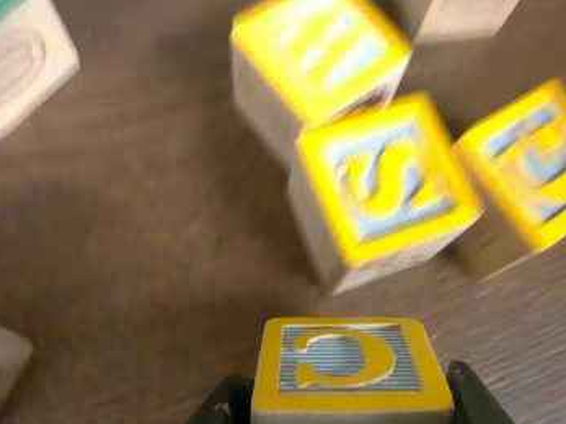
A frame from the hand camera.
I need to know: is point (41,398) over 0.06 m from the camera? yes
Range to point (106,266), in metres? The camera is 0.134 m from point (106,266).
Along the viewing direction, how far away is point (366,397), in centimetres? It's 7.8 cm away.
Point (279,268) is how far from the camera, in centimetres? I'd estimate 13.5 cm.
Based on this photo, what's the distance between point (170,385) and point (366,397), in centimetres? About 6.2 cm, straight-line.
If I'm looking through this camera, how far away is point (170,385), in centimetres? Around 12.5 cm.
